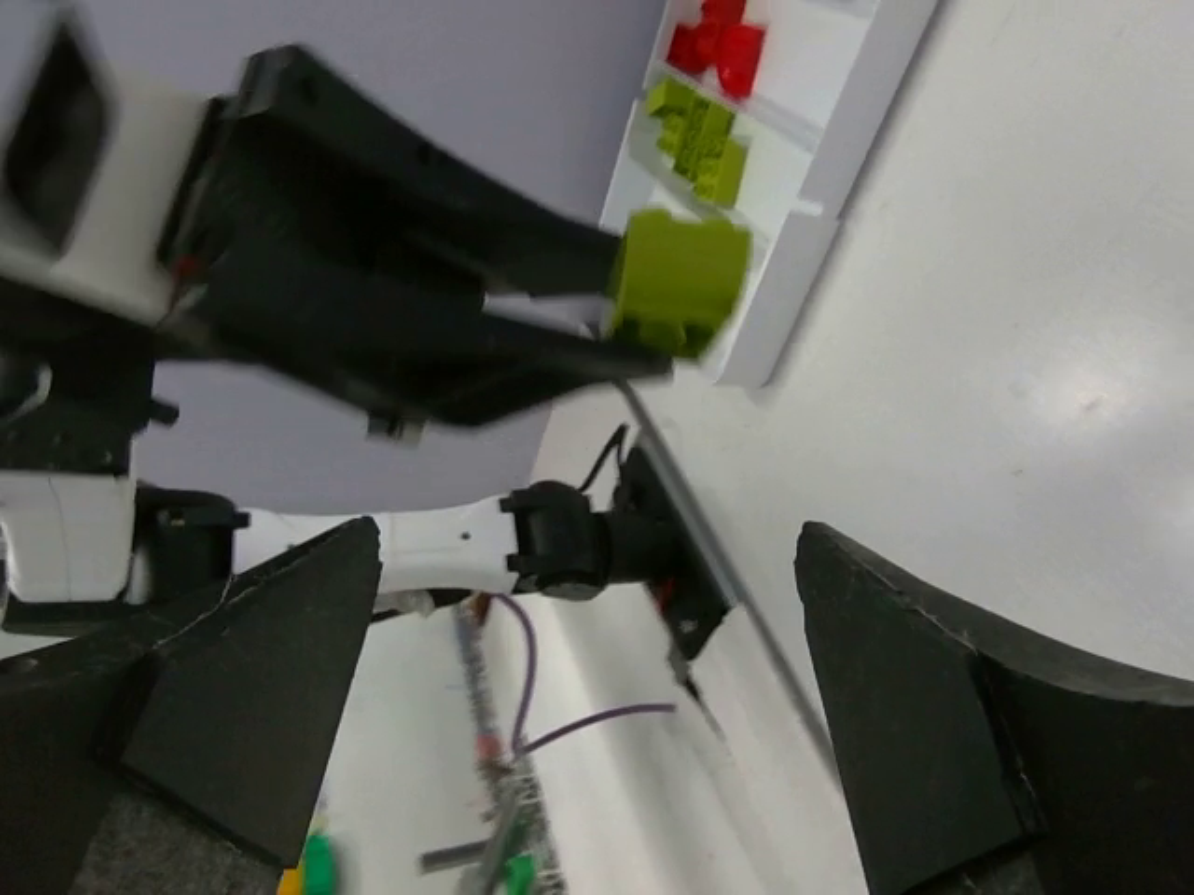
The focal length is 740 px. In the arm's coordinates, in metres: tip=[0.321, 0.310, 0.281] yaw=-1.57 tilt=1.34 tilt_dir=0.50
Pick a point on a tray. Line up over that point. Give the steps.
Tray: pixel (840, 133)
Spot straight below the gripper: right of the image
Gap right in the image ~ -0.162 m
Gap up in the image ~ 0.238 m
Image right, in the arm's axes = (cos(yaw), sin(yaw)) = (cos(-1.57), sin(-1.57)) = (0.001, -1.000)
Image up, in the arm's axes = (-sin(yaw), cos(yaw)) = (1.000, 0.001)
Move = gap right * image right + gap up * image up = -0.162 * (0.001, -1.000) + 0.238 * (1.000, 0.001) = (0.238, 0.162) m
Goal = tip + move = (0.321, 0.310) + (0.238, 0.162) = (0.559, 0.472) m
Length of the move = sqrt(0.238**2 + 0.162**2) = 0.288 m
Lined up to begin with (within 0.02 m)? 0.288 >= 0.02, so no
